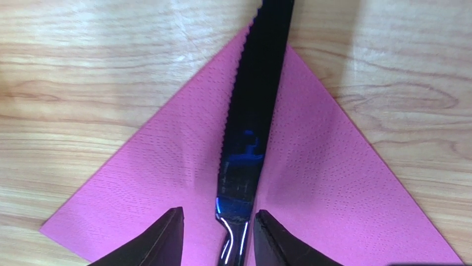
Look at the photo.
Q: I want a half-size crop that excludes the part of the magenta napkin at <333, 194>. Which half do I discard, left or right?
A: Right
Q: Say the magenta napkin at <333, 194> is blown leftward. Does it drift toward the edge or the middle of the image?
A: The middle
